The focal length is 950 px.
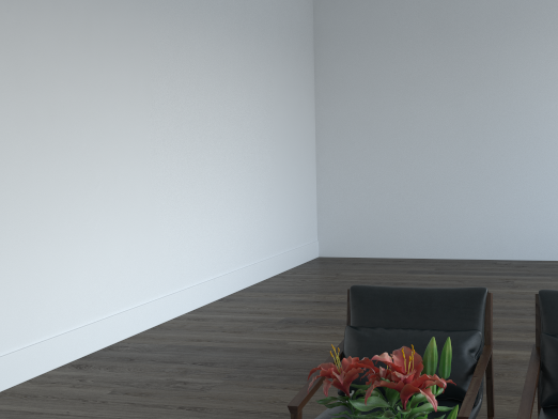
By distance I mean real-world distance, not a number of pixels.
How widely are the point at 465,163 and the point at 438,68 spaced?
43.6 inches

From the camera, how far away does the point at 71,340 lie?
612 centimetres

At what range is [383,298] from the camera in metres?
4.28

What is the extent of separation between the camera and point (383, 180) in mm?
10890

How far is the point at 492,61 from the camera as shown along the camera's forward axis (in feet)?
34.0

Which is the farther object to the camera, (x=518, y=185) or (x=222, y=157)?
(x=518, y=185)

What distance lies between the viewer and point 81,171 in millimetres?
6218

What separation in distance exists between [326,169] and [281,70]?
5.31 ft

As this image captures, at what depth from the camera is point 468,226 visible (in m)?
10.6

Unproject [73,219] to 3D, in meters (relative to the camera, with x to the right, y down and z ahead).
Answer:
(-1.31, 0.06, 6.14)

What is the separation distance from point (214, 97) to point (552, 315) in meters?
4.79

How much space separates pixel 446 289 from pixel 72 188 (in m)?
2.84

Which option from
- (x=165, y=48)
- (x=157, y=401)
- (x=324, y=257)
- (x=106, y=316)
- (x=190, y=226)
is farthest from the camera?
(x=324, y=257)

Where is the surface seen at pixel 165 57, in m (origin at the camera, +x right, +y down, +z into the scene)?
(-0.88, -1.18, 7.34)

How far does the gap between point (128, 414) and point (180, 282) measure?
109 inches

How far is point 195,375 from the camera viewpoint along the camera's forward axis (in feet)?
18.6

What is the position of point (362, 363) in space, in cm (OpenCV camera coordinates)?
(17, 30, 189)

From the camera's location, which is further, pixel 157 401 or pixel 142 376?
pixel 142 376

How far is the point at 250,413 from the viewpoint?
4.86m

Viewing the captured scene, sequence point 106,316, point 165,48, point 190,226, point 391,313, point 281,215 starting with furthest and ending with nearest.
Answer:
1. point 281,215
2. point 190,226
3. point 165,48
4. point 106,316
5. point 391,313

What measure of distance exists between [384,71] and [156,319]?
479 centimetres

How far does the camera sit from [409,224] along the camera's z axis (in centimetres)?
1083

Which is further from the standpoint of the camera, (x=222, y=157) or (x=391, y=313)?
(x=222, y=157)
